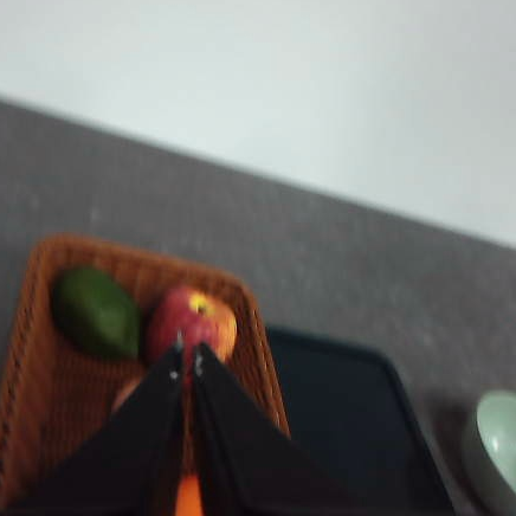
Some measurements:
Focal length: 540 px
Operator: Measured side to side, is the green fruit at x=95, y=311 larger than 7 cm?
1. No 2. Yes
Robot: 1.
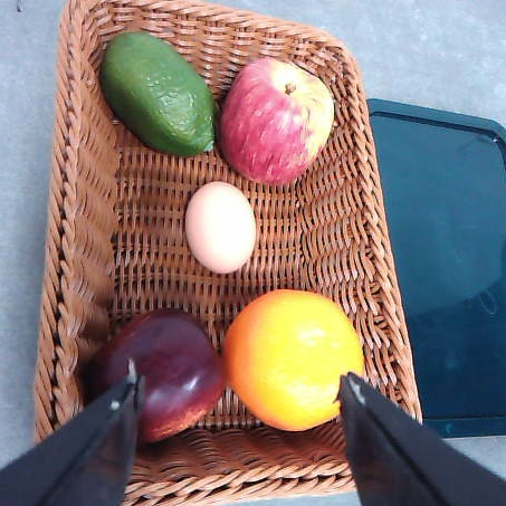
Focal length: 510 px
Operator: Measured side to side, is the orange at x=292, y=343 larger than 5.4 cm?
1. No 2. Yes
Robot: 2.
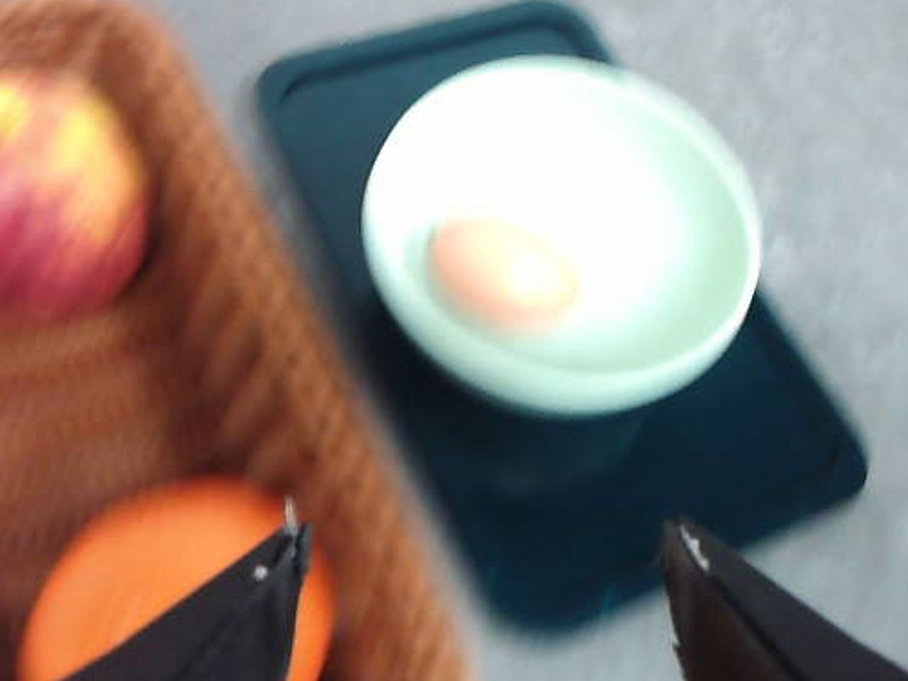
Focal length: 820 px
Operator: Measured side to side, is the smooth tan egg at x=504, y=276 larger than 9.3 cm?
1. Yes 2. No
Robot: 2.
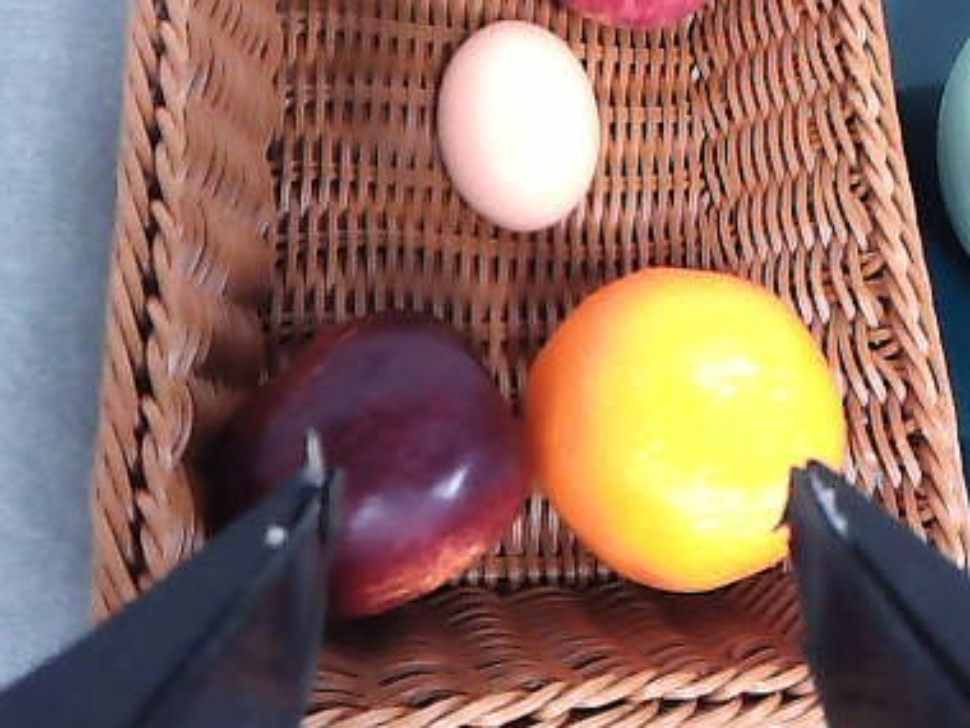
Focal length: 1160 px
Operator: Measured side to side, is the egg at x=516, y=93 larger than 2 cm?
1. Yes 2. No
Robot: 1.
